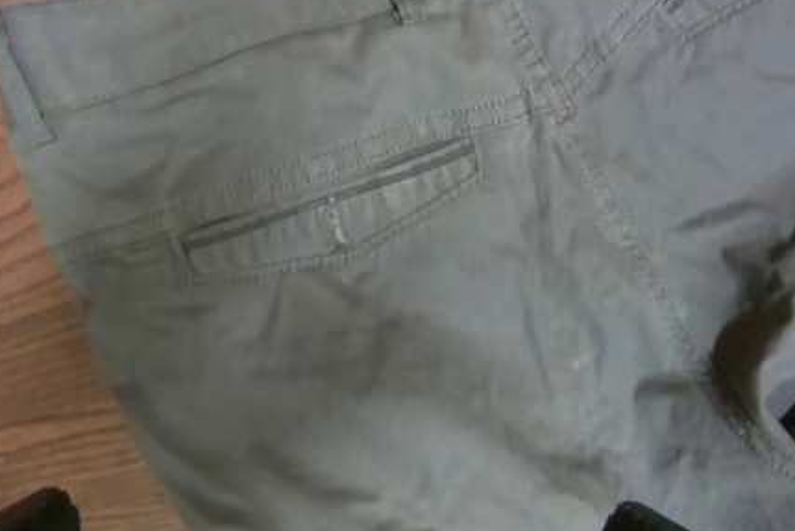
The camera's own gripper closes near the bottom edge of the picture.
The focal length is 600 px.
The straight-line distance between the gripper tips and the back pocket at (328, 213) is 7.6 inches.
